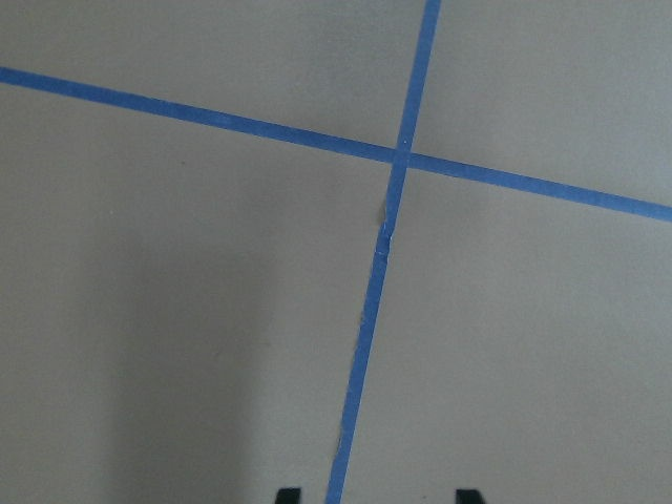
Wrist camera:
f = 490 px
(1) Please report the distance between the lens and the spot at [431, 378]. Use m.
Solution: About 0.330 m.
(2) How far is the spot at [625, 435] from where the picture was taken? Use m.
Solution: 0.338 m from the camera.
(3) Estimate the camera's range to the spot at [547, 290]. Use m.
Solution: Approximately 0.334 m.
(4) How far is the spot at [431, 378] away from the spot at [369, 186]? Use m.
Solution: It's about 0.137 m.
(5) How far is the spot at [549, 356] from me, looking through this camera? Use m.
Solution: About 0.334 m from the camera.
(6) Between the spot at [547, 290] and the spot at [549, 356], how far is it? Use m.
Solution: Roughly 0.046 m.
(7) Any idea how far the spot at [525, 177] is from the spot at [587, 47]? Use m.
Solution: My estimate is 0.101 m.
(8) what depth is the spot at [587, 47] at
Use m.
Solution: 0.335 m or so.
